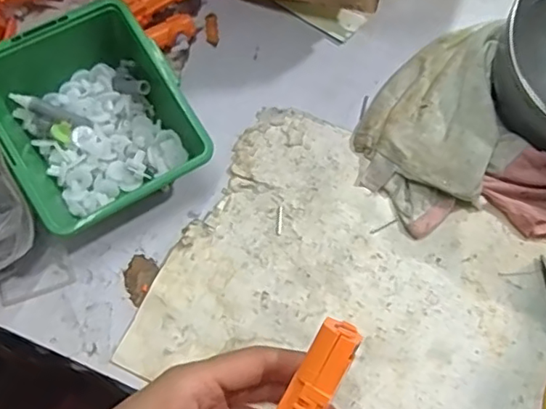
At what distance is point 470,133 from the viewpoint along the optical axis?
380 mm

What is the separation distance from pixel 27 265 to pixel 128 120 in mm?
114

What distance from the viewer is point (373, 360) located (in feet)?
1.134

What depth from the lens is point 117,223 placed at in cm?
38.2

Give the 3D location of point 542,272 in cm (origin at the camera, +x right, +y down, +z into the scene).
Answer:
(17.5, 4.4, 36.5)

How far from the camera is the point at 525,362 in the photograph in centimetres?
34.4

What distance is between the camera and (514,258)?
37.1 cm

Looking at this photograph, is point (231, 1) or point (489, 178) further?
point (231, 1)

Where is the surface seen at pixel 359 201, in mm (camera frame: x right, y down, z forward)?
(59, -1, 388)

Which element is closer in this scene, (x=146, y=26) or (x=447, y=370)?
(x=447, y=370)

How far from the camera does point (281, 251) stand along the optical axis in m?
0.374

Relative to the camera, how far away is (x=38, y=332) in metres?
0.352

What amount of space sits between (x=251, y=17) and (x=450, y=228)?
223mm

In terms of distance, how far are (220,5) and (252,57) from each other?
54 mm

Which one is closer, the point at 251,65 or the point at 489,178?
the point at 489,178

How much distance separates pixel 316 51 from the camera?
44.1 cm

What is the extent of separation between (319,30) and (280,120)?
0.281 ft

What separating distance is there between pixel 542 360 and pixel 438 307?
0.224ft

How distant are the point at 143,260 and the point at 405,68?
0.233 m

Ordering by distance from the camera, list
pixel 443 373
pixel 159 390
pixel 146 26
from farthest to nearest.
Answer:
pixel 146 26 > pixel 443 373 > pixel 159 390

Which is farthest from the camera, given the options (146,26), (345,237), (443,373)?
(146,26)

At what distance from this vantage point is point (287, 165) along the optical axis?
1.312 feet

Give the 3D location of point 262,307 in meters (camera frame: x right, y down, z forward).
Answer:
(-0.006, 0.064, 0.358)
